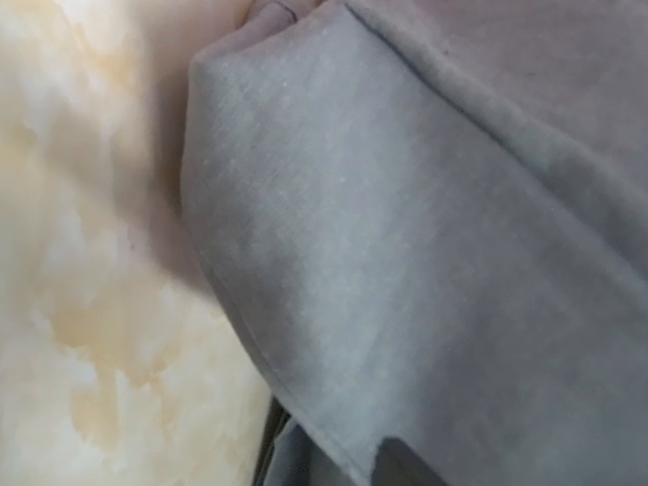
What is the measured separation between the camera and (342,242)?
0.127m

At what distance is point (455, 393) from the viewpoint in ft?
0.460

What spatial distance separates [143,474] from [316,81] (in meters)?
0.121

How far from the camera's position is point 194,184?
0.365ft

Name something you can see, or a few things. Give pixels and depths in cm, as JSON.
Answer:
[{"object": "grey hem", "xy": [547, 202], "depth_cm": 15.1}]

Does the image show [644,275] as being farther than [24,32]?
Yes

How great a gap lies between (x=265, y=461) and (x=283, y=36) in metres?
0.192

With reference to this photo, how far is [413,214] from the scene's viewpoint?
142 mm

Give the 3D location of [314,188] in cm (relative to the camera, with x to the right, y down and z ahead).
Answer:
(-0.3, -1.2, 12.2)

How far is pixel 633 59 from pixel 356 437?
0.425 ft

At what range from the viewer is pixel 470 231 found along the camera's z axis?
0.147 m

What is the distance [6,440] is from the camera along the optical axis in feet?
0.318

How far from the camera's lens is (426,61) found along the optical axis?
5.73 inches

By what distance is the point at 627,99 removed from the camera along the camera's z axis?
0.169 metres

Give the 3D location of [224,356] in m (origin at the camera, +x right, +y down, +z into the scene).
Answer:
(-0.038, 0.040, 0.190)

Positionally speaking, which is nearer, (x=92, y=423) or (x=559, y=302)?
(x=92, y=423)

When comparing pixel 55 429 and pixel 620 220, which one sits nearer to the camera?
pixel 55 429
